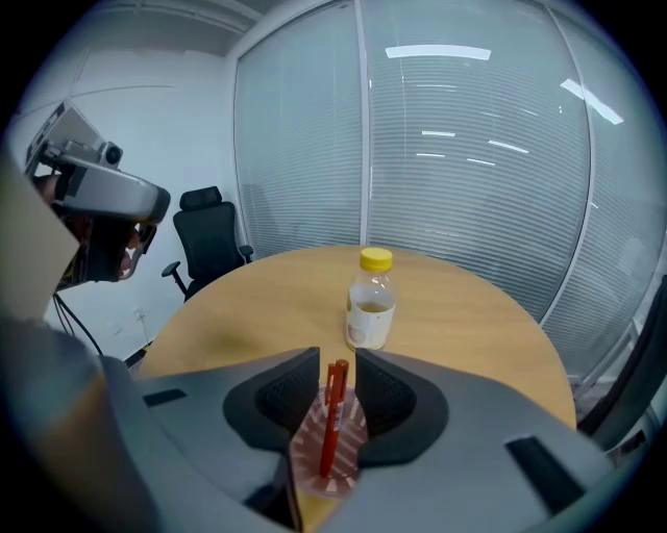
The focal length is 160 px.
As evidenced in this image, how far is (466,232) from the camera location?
576 mm

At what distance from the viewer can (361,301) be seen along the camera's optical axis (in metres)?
0.20

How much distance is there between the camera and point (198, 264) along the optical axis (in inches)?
42.25

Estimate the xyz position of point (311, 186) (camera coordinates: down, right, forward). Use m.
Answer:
(-0.470, -0.138, 0.860)

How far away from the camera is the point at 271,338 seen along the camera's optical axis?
0.28 meters

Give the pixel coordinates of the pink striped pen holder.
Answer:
[355, 432]

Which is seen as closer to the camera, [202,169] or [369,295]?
[369,295]

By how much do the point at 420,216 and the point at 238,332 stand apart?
0.80 m

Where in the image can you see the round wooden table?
[480, 323]

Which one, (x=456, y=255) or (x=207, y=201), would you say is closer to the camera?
(x=456, y=255)

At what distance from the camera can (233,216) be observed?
3.962 ft

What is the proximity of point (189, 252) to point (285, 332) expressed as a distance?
132.3 cm

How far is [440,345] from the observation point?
25.6 centimetres

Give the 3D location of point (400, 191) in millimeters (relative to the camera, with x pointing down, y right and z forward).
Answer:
(-351, 305, 655)

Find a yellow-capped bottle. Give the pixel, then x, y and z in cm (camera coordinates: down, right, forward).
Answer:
(370, 303), at (4.7, 4.6, 19.7)

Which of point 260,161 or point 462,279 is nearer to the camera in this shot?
point 462,279

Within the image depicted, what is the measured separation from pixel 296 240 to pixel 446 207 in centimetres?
91.5

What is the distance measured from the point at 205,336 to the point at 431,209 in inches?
35.17

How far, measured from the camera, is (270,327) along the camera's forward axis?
0.31 meters

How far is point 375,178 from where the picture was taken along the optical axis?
0.69 metres
